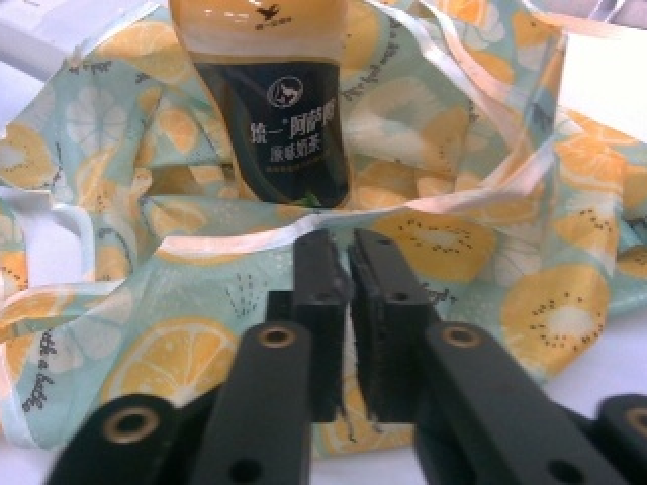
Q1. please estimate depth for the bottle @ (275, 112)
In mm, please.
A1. 154 mm

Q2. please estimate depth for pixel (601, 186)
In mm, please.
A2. 183 mm

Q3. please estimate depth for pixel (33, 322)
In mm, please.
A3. 139 mm

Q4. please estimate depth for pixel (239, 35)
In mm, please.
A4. 130 mm

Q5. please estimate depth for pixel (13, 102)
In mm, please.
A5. 345 mm

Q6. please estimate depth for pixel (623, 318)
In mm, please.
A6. 200 mm

